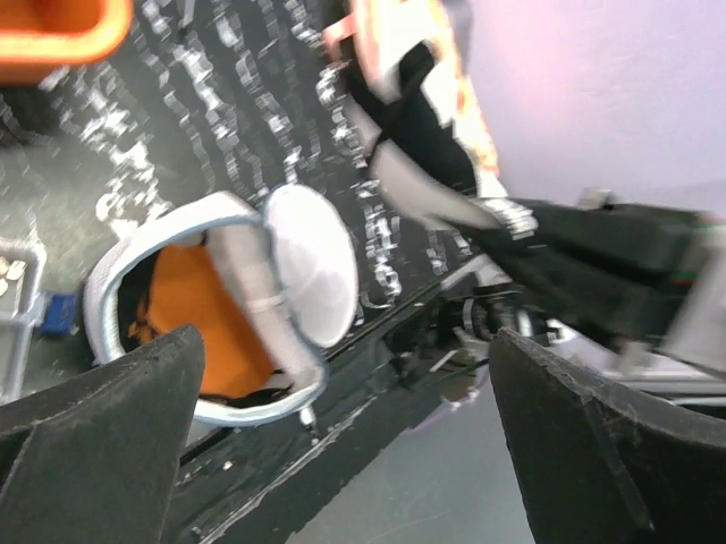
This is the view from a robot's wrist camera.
Comparing the surface at (77, 384) with the surface at (723, 62), the object at greater depth is the surface at (723, 62).
The distance between the lens and the surface at (61, 228) is 36.7 cm.
The surface at (6, 411) has a depth from the camera of 8.1 cm.
The distance separating the surface at (723, 62) and the surface at (68, 285) is roughly 71.4 cm.
In the real scene, the surface at (16, 377) and the surface at (718, 430) are separated by 38.2 cm, point to point.
The surface at (718, 430) appears at a camera distance of 7.3 cm.
In the real scene, the surface at (61, 228) and the surface at (77, 384) are separated by 32.7 cm, point to point.
Along the camera's viewing axis, the surface at (68, 285) is 36.4 cm out.
